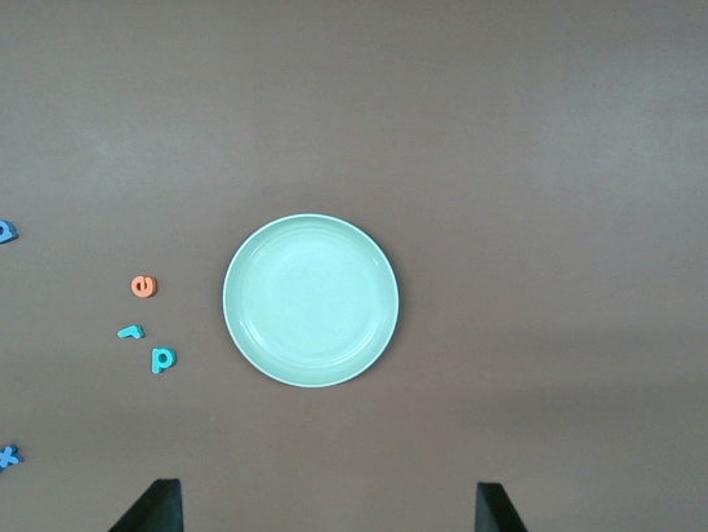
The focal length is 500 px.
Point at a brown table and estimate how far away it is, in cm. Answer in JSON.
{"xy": [571, 155], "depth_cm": 56.1}
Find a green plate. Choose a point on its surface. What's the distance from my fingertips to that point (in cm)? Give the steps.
Where the fingertips would meet: pixel (334, 493), depth ≈ 16.4 cm
Green plate: pixel (311, 301), depth ≈ 58.7 cm
Forward = object depth - fingertip depth = 58.7 - 16.4 = 42.3 cm
Right of the fingertips ≈ -5.4 cm
Down from the fingertips ≈ -7.2 cm
Total distance = √(forward² + right² + down²) = √(42.3² + (-5.4)² + (-7.2)²) = 43.2 cm
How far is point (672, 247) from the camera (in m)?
0.58
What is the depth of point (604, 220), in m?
0.57
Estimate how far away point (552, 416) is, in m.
0.61
